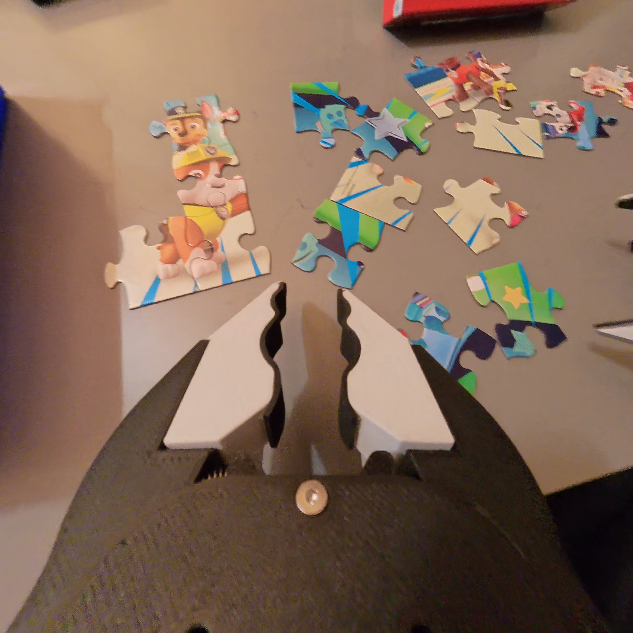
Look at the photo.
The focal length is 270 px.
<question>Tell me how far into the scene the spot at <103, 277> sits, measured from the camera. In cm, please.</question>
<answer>The camera is 16.9 cm from the spot at <103, 277>.</answer>
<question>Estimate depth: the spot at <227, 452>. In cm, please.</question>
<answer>6.3 cm from the camera.</answer>
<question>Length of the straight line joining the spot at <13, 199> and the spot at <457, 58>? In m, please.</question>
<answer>Approximately 0.386 m.</answer>
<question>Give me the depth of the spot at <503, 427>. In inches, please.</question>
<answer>Roughly 6.0 in from the viewpoint.</answer>
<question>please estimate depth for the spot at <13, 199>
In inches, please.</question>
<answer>It's about 7.2 in away.</answer>
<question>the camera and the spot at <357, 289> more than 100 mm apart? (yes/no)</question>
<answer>yes</answer>
